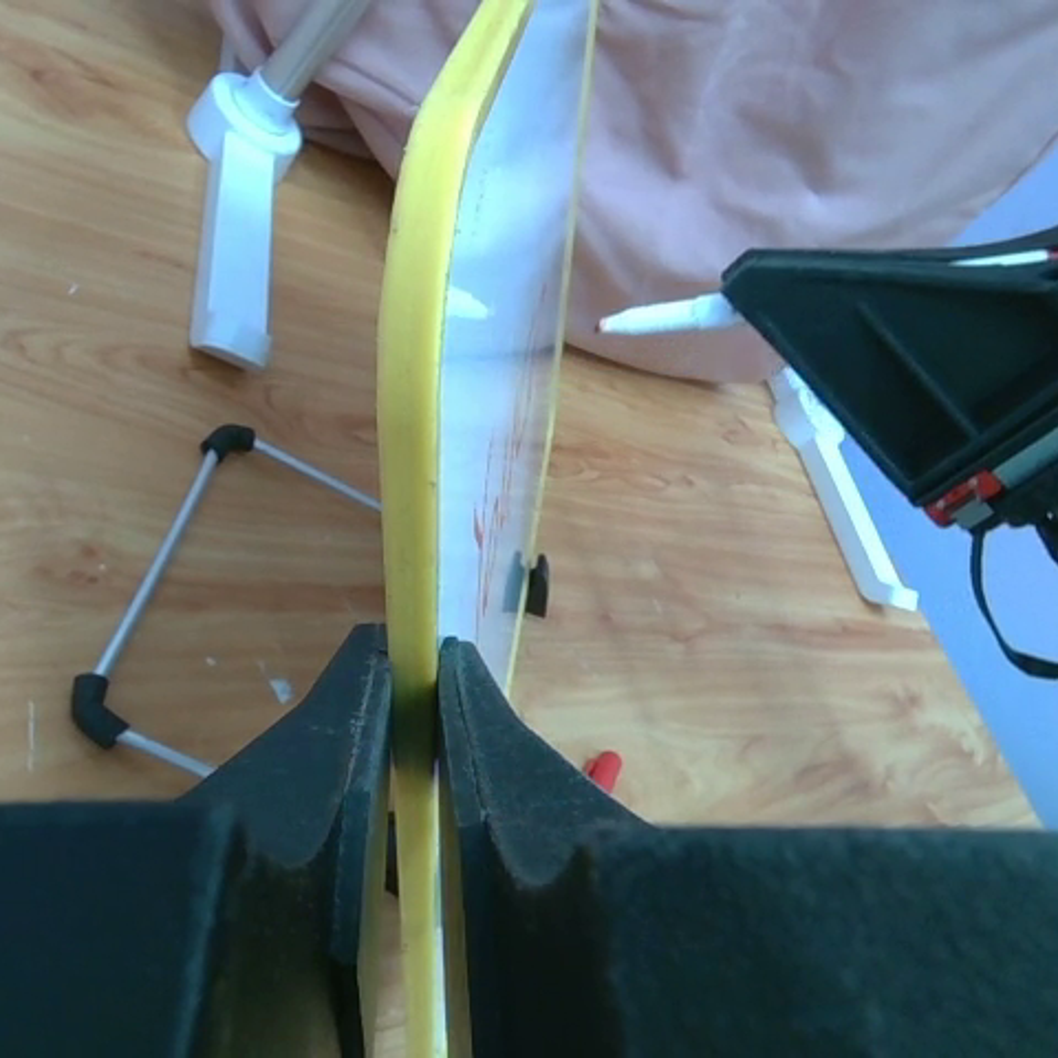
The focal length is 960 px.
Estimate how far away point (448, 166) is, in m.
0.094
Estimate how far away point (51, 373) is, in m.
0.368
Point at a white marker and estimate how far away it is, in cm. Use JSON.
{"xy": [702, 314], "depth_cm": 27.8}
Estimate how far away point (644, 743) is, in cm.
46.9
